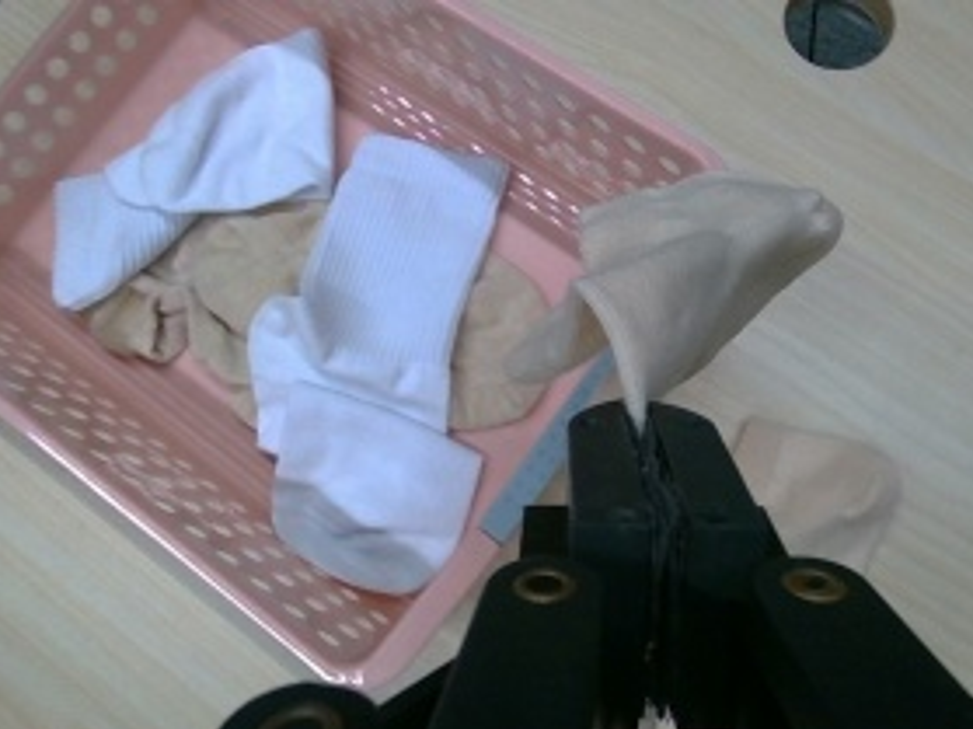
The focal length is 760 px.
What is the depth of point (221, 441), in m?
0.33
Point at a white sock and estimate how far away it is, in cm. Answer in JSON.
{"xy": [231, 155], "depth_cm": 33.5}
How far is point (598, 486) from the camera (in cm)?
8.7
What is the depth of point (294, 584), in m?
0.27
